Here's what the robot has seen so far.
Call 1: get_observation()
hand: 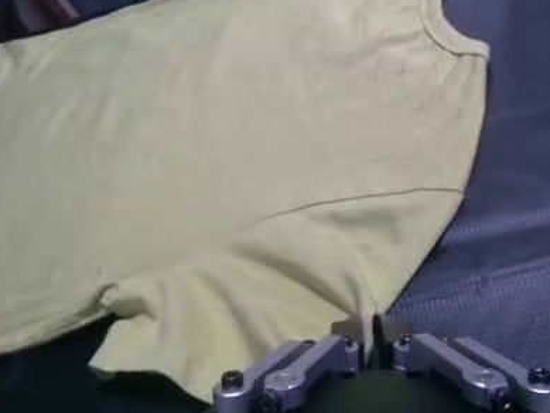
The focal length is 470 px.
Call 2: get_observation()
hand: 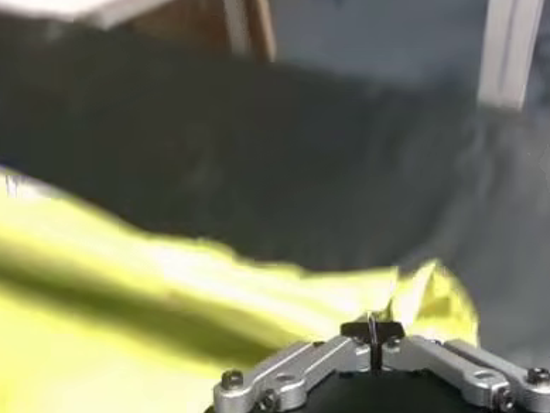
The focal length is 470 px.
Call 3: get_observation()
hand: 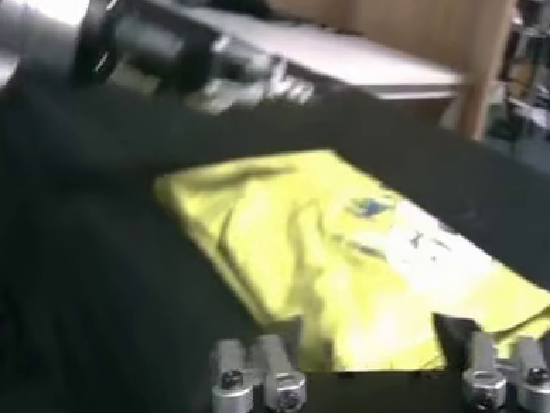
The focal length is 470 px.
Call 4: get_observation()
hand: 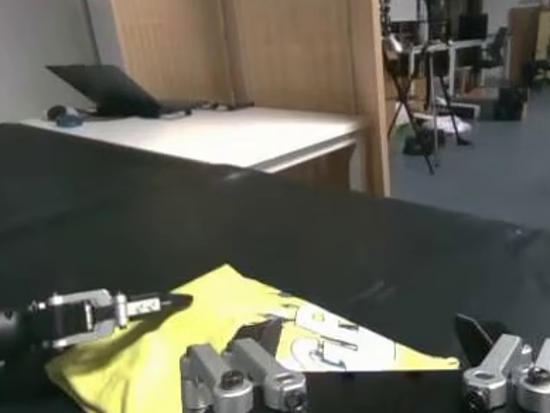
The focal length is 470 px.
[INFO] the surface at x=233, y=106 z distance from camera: 175 cm
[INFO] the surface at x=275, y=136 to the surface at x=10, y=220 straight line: 66 cm
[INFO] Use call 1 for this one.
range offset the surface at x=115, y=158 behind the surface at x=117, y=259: 9 cm
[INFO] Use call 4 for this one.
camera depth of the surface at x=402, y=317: 43 cm
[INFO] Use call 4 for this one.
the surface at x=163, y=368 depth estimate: 37 cm
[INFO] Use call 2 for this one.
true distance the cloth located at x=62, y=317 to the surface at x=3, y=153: 27 cm
